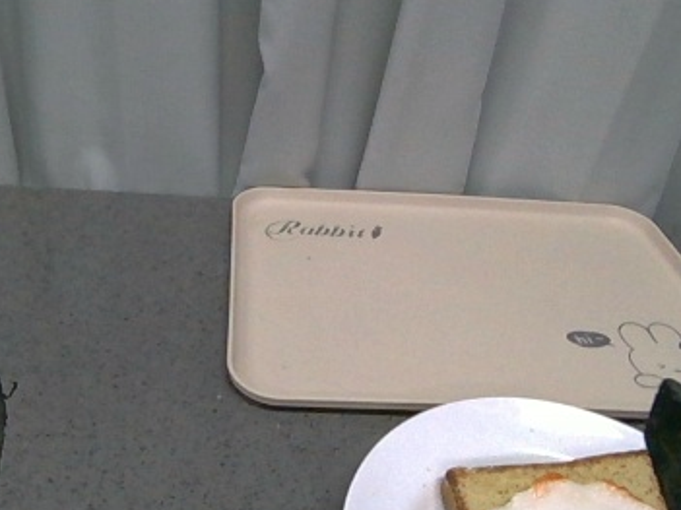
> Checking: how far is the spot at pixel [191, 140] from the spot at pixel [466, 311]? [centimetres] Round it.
27 cm
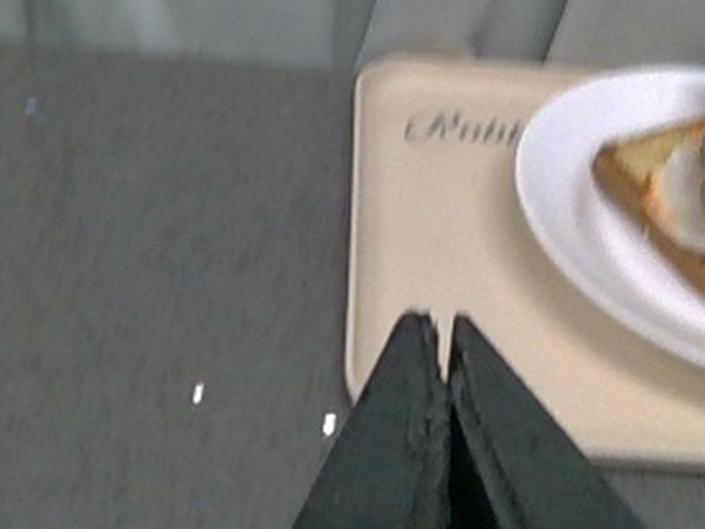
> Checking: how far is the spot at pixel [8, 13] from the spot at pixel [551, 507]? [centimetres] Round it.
57 cm
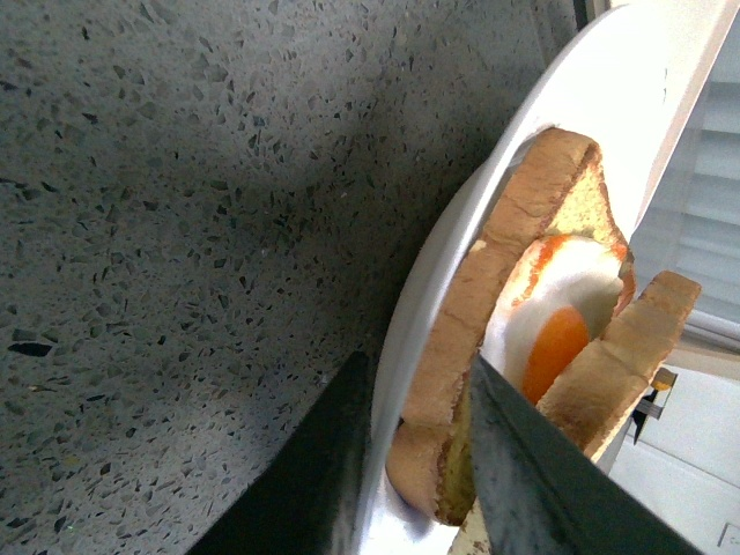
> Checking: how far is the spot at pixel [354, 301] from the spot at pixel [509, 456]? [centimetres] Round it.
6 cm
